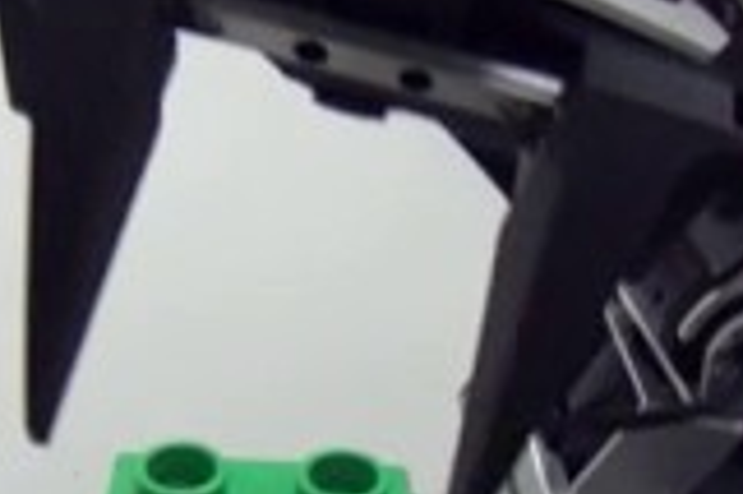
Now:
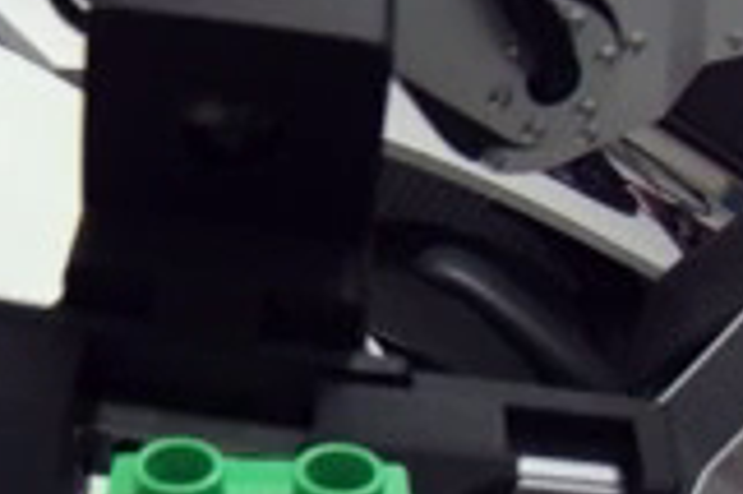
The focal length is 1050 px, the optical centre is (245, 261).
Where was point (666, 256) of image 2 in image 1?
[715, 39]
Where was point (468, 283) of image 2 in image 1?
hidden
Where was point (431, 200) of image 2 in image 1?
hidden
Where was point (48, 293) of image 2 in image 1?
hidden
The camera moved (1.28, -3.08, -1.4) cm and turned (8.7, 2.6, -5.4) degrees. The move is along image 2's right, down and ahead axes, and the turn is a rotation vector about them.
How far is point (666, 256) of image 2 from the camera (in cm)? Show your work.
Same point in image 1: (715, 39)
Lens distortion: too large to triangulate
Depth by eye ≈ 143.5 cm
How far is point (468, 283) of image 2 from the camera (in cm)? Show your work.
Same point in image 1: hidden, so can't triangulate
Depth by eye ≈ 99.6 cm
